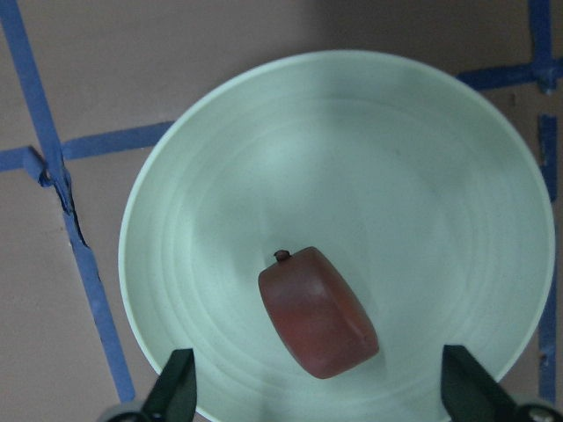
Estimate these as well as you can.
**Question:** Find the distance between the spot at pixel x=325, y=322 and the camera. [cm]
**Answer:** Approximately 17.6 centimetres.

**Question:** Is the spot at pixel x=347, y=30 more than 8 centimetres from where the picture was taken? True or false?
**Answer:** True.

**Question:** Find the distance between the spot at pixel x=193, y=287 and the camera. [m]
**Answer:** Approximately 0.205 metres.

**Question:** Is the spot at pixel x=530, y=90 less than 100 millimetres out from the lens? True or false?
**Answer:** False.

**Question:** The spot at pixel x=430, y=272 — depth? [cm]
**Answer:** Approximately 20.8 centimetres.

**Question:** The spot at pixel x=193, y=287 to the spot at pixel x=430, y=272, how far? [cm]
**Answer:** Approximately 12.1 centimetres.

